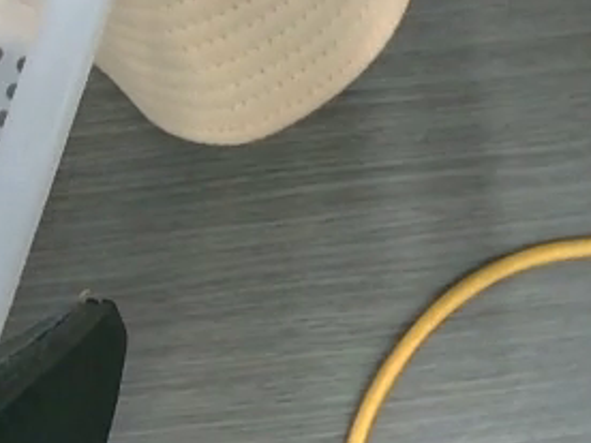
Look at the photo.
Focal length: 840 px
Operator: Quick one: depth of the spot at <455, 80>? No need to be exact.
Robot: 28 cm from the camera.
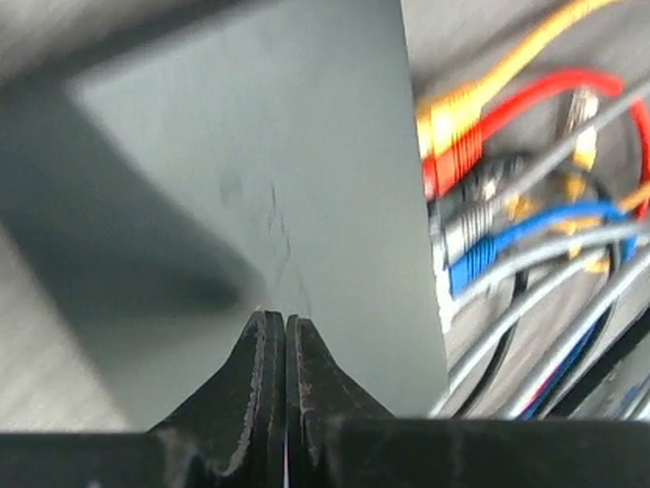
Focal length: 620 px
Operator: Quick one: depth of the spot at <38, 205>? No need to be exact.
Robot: 11 cm from the camera.
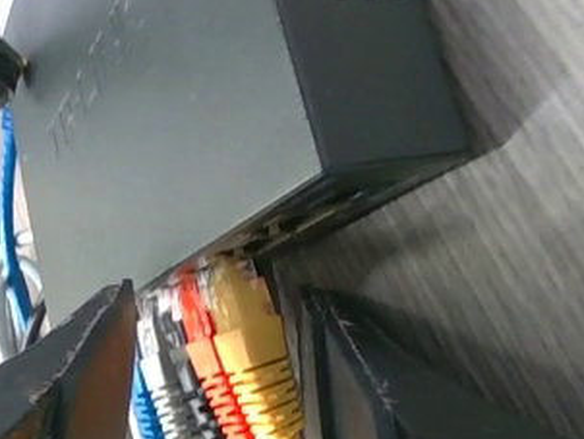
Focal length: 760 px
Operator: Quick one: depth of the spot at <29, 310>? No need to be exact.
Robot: 30 cm from the camera.
